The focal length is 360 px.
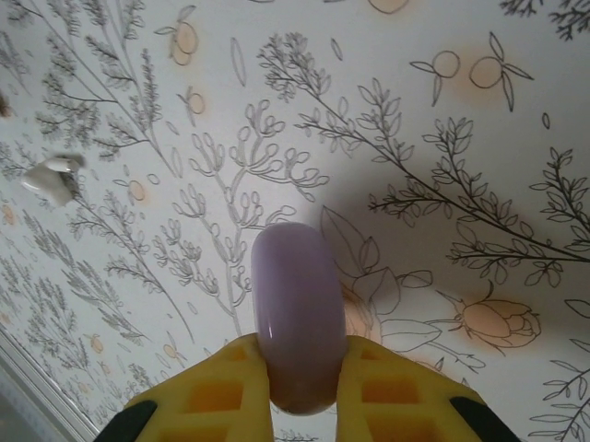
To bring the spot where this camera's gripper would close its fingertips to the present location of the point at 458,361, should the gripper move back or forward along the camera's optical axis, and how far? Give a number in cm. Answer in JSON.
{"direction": "forward", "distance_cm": 1.9}

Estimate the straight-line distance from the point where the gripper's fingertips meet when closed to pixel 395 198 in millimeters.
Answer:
51

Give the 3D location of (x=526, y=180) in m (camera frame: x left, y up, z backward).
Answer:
(-0.055, 0.010, -0.086)

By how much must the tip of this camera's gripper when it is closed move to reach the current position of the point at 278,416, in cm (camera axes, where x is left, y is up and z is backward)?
(1.0, -5.5, -7.2)

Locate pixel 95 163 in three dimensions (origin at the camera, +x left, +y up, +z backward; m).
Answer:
(0.092, 0.026, -0.163)

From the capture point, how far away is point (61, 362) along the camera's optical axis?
0.272 meters

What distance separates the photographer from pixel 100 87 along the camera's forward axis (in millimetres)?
144

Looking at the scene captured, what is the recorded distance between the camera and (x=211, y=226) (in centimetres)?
14.2

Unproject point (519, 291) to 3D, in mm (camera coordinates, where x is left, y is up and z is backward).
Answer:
(-59, -19, -96)

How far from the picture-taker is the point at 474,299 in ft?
0.336

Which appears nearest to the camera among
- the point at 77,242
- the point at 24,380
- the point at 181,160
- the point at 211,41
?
the point at 211,41

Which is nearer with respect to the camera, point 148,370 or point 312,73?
point 312,73

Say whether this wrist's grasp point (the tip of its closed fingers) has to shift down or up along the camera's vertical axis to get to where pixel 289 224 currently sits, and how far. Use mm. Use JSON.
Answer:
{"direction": "up", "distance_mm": 35}

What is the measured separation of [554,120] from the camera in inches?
3.12

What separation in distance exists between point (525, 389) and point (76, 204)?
0.206 meters

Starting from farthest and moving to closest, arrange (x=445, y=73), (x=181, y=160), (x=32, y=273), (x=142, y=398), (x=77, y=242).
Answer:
1. (x=32, y=273)
2. (x=77, y=242)
3. (x=181, y=160)
4. (x=445, y=73)
5. (x=142, y=398)

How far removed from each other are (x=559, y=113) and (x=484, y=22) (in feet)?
0.085

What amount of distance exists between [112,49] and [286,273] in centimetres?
11.5

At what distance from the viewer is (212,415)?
0.194 feet

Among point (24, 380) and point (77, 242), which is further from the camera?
point (24, 380)

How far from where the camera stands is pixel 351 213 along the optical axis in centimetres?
11.1

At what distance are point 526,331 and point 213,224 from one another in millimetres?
109

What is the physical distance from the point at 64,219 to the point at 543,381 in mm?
221

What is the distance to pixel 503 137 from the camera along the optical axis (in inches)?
3.34

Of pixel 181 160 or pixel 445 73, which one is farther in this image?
pixel 181 160

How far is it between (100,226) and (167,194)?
0.058m

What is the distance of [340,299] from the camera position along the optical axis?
0.260ft
